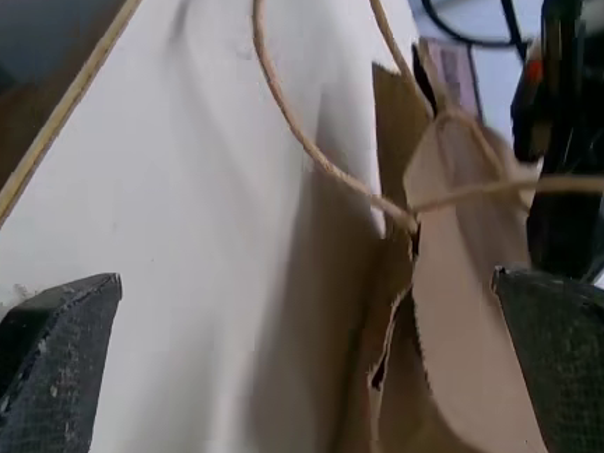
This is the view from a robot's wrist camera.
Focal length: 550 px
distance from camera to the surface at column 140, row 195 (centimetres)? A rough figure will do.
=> Estimated at 12 cm.
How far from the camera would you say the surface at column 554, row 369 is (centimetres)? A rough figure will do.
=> I'd estimate 9 cm.
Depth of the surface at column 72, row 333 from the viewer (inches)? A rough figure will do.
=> About 3 in from the camera.
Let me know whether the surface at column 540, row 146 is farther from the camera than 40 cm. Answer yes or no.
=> No.
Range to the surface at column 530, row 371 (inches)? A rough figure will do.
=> It's 4 in away.
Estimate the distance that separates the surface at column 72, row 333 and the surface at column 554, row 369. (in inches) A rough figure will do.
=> 3 in
